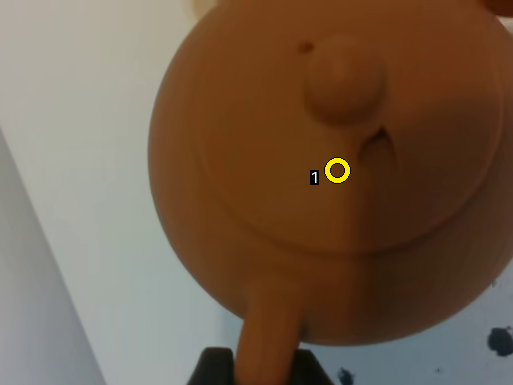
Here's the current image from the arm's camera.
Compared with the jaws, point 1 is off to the right.
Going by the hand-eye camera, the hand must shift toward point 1 up.
